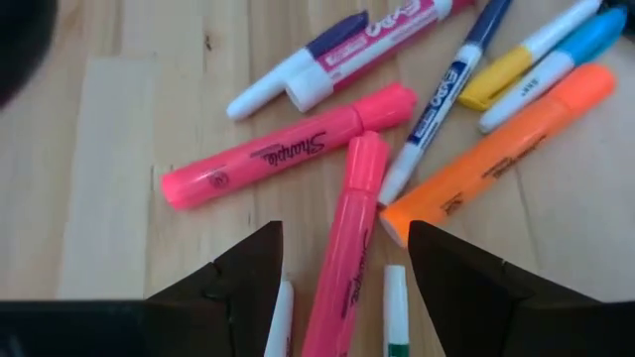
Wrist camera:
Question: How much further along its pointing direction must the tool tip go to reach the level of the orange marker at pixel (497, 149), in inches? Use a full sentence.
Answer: The axial distance from the jaws to the orange marker at pixel (497, 149) is 1.4 in.

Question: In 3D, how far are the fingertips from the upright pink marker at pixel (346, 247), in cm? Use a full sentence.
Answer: Measured from the fingertips, the upright pink marker at pixel (346, 247) is 2.5 cm away.

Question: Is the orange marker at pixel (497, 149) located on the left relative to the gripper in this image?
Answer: Nope.

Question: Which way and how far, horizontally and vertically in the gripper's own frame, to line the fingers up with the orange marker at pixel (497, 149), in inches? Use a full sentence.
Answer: To center the orange marker at pixel (497, 149) on the tool axis, the gripper moves 2.6 in right and 0.9 in up.

